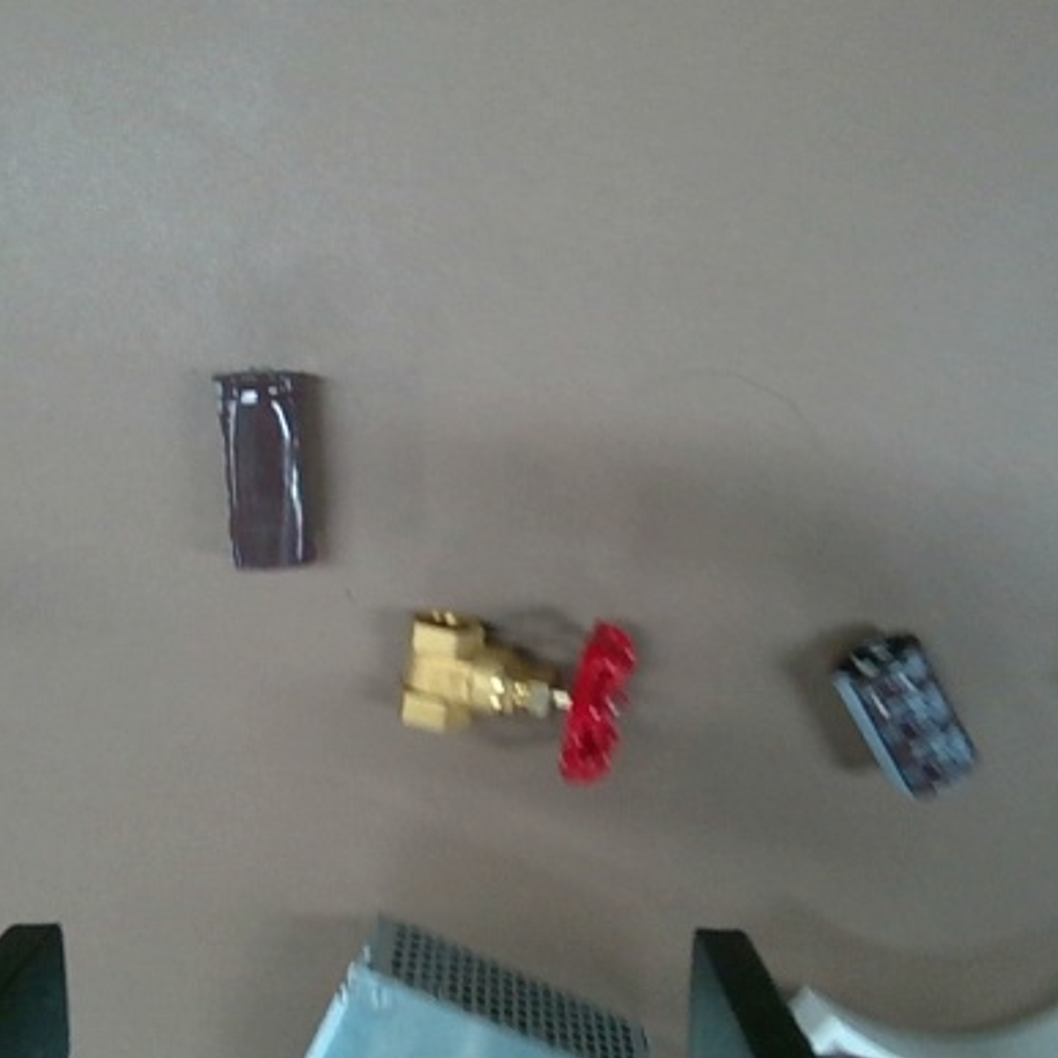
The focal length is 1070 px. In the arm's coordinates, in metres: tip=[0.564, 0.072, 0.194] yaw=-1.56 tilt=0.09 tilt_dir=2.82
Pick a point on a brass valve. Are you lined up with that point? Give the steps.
Brass valve: at (464, 675)
Spot straight below the gripper: (429, 678)
Error right in the picture ≈ 0.011 m
Error up in the picture ≈ 0.002 m
Picture right, in the arm's axes = (cos(yaw), sin(yaw)) = (cos(-1.56), sin(-1.56)) = (0.011, -1.000)
Picture up, in the arm's axes = (-sin(yaw), cos(yaw)) = (1.000, 0.011)
Move = error right × picture right + error up × picture up = 0.011 × (0.011, -1.000) + 0.002 × (1.000, 0.011) = (0.002, -0.011) m
Goal = tip + move = (0.564, 0.072) + (0.002, -0.011) = (0.566, 0.061) m
Length of the move = √(0.002² + (-0.011)²) = 0.011 m
Lined up (within 0.02 m)? 0.011 < 0.02, so yes
